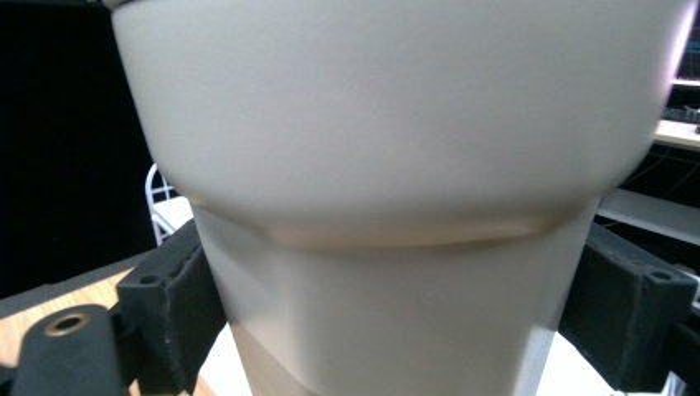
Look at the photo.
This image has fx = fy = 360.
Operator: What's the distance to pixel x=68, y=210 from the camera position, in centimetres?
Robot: It's about 114.9 cm away.
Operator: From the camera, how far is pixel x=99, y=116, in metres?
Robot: Estimated at 1.095 m.
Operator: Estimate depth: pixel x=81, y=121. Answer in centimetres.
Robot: The depth is 107.6 cm.
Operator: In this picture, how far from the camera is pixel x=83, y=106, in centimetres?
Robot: Roughly 106.3 cm from the viewpoint.
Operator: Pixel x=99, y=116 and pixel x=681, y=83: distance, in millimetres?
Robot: 2193 mm
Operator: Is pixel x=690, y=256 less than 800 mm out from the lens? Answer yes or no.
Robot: No.
